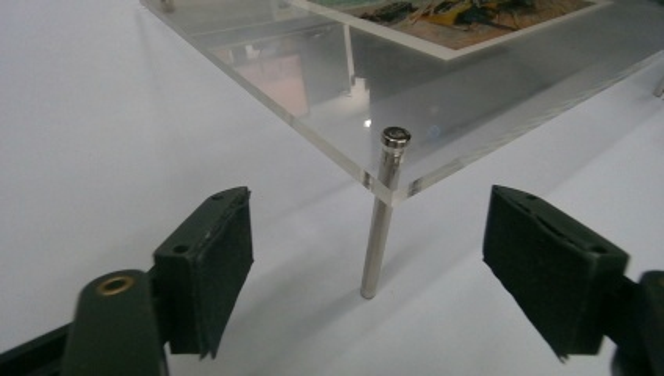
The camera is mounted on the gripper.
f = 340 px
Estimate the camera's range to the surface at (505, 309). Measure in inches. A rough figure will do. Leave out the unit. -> 5
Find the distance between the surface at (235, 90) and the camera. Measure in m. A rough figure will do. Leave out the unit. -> 0.20
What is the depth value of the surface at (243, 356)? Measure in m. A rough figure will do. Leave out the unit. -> 0.11
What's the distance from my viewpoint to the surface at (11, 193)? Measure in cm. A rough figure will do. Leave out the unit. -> 14
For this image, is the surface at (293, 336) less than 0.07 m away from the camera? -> nope
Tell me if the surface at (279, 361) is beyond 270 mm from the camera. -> nope
